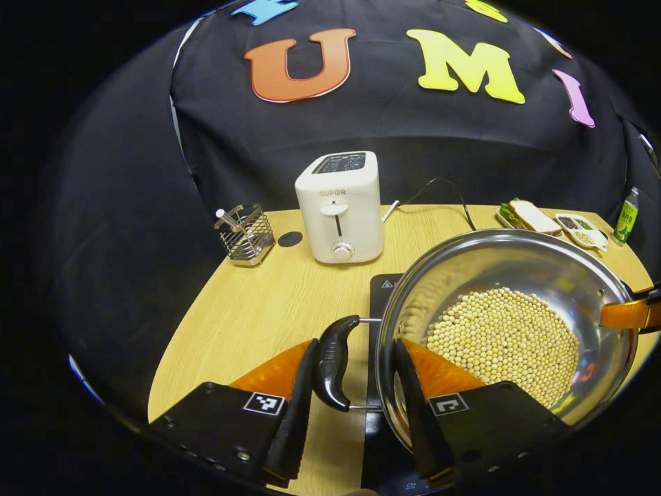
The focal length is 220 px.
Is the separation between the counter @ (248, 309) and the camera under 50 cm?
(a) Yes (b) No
(a)

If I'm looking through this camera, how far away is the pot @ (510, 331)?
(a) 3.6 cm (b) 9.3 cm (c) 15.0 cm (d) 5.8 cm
(c)

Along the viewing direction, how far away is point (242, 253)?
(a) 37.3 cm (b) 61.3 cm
(a)

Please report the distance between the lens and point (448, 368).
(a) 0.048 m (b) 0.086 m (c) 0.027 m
(b)

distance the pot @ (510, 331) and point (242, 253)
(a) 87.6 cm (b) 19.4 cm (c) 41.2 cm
(c)

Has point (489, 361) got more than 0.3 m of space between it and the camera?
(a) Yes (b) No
(b)

